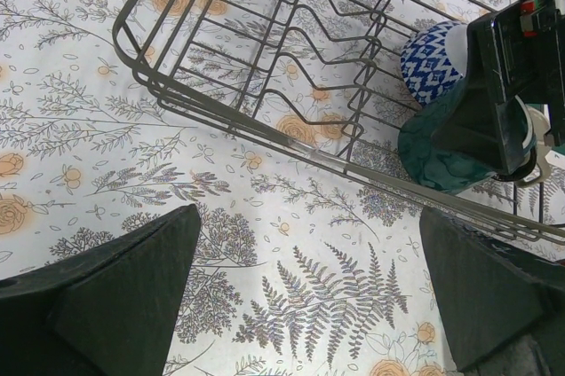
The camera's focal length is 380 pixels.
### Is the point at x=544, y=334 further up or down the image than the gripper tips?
Down.

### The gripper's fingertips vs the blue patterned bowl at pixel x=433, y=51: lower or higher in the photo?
Lower.

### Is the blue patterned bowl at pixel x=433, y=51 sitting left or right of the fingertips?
Right.

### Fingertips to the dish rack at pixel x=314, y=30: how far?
0.320 m.

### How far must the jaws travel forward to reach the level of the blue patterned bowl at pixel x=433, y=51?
0.252 m.

